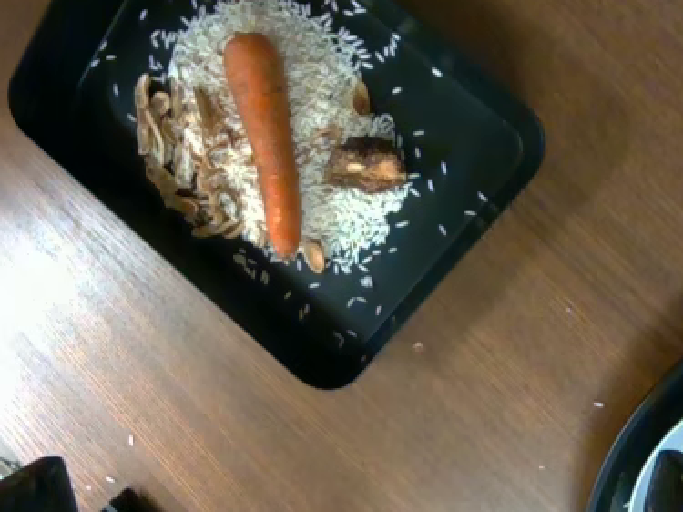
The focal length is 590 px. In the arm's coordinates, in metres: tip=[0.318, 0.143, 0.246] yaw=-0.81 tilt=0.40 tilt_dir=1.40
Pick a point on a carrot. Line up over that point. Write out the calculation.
Carrot: pixel (252, 62)
Going straight down, the gripper lands at: (473, 276)
Gap right in the image ≈ -0.119 m
Gap up in the image ≈ 0.116 m
Image right, in the arm's axes = (cos(yaw), sin(yaw)) = (cos(-0.81), sin(-0.81)) = (0.689, -0.724)
Image up, in the arm's axes = (-sin(yaw), cos(yaw)) = (0.724, 0.689)
Move = gap right × image right + gap up × image up = -0.119 × (0.689, -0.724) + 0.116 × (0.724, 0.689) = (0.002, 0.166) m
Target = tip + move = (0.318, 0.143) + (0.002, 0.166) = (0.320, 0.309) m
Length of the move = √(0.002² + 0.166²) = 0.166 m
Lined up to begin with (within 0.02 m)? 0.166 ≥ 0.02, so no
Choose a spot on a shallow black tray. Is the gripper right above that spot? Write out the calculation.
Shallow black tray: pixel (91, 48)
Going straight down, the gripper lands at: (473, 276)
Gap right in the image ≈ -0.239 m
Gap up in the image ≈ 0.136 m
Image right, in the arm's axes = (cos(yaw), sin(yaw)) = (cos(-0.81), sin(-0.81)) = (0.689, -0.724)
Image up, in the arm's axes = (-sin(yaw), cos(yaw)) = (0.724, 0.689)
Move = gap right × image right + gap up × image up = -0.239 × (0.689, -0.724) + 0.136 × (0.724, 0.689) = (-0.066, 0.267) m
Target = tip + move = (0.318, 0.143) + (-0.066, 0.267) = (0.252, 0.410) m
Length of the move = √((-0.066)² + 0.267²) = 0.275 m
Lined up (within 0.02 m)? 0.275 ≥ 0.02, so no
